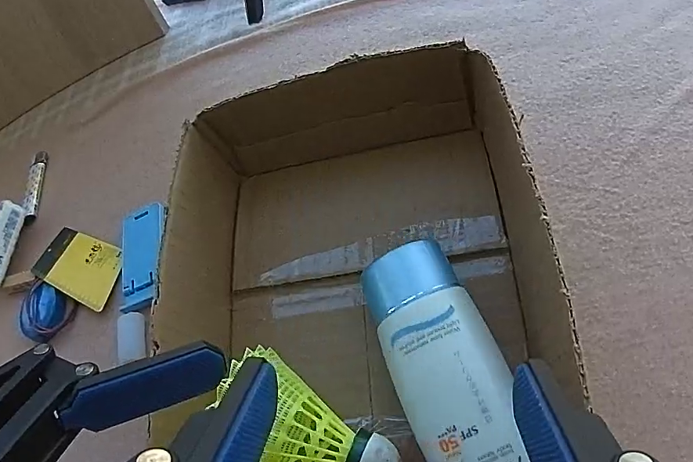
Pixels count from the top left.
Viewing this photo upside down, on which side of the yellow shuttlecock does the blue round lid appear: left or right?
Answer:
Left
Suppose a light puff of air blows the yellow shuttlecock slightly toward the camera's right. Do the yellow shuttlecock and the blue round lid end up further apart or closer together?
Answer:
Closer together
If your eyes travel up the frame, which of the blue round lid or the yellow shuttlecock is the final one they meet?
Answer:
The blue round lid
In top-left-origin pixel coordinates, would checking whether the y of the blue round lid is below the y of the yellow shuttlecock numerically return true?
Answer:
Yes
